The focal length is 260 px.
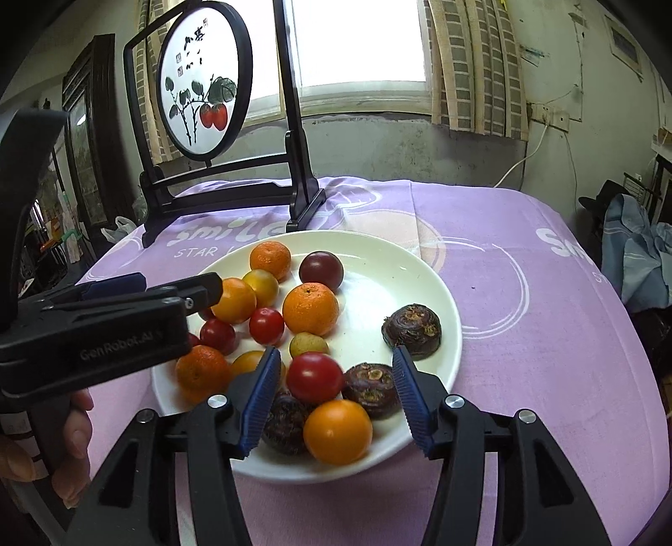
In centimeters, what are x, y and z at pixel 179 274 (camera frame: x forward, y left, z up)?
(30.7, 21.7, 1.6)

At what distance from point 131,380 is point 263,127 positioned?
1.011 m

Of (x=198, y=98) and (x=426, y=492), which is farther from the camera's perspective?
(x=198, y=98)

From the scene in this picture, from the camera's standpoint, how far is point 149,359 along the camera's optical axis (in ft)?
0.239

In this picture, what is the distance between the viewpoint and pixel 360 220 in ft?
1.149

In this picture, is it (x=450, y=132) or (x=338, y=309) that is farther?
(x=450, y=132)

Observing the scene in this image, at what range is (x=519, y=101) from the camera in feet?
1.597

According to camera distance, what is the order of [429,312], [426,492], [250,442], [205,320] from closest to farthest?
[250,442] < [426,492] < [429,312] < [205,320]

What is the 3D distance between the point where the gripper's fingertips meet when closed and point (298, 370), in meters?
0.026

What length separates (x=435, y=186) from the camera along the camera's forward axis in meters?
0.418

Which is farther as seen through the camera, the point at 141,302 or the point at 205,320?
the point at 205,320

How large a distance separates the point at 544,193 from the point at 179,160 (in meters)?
1.663

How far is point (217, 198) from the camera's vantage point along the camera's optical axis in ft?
1.354

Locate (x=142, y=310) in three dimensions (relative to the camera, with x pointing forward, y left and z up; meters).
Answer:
(0.070, 0.067, -0.008)

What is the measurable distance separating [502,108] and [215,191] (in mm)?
824

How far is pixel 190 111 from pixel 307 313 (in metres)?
0.409

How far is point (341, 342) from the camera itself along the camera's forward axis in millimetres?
206

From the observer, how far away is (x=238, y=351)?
204mm

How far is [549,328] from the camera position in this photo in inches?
6.99

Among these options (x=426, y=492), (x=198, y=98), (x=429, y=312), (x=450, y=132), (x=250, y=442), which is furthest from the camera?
(x=450, y=132)

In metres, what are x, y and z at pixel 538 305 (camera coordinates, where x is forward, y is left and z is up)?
(0.199, -0.198, -0.019)

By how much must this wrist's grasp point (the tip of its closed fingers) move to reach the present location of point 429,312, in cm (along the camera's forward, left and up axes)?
(5.5, -6.8, 1.7)

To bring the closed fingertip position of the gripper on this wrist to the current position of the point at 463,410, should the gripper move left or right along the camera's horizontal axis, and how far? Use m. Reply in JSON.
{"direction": "right", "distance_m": 0.038}

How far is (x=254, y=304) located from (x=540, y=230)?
1.284ft

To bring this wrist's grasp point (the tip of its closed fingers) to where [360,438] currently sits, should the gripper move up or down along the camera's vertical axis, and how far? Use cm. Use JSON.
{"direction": "down", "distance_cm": 3.8}

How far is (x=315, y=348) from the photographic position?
177 mm

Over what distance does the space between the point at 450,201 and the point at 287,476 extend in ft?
1.340
